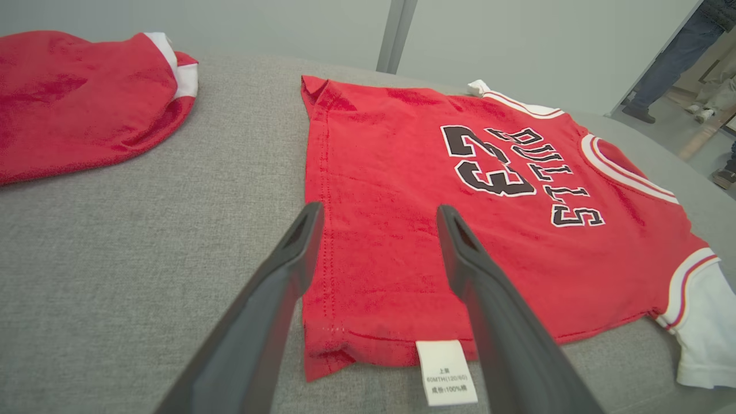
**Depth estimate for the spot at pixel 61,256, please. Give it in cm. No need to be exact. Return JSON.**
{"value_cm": 14}

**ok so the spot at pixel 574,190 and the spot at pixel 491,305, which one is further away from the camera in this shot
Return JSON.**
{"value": "spot at pixel 574,190"}

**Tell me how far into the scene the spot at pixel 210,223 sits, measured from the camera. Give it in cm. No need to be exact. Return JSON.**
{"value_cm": 18}

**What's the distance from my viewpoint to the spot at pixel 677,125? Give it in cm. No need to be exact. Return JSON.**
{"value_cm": 205}

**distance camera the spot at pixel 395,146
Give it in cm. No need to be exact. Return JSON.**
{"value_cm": 27}

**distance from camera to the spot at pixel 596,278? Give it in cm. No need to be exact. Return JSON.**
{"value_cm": 22}

